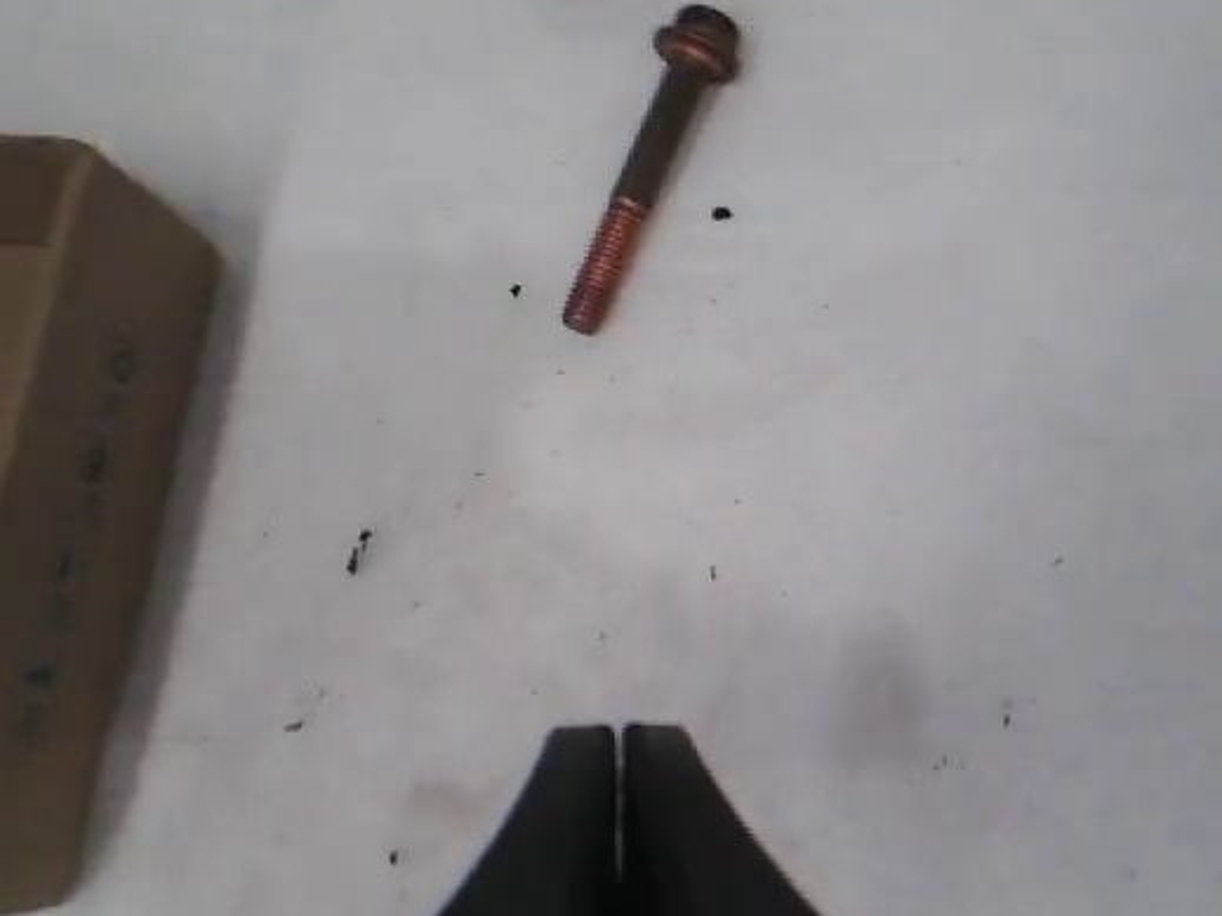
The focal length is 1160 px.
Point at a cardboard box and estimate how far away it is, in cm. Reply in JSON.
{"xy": [74, 500], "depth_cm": 25.6}
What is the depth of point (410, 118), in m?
0.30
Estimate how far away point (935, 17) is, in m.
0.29
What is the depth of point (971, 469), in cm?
25.7
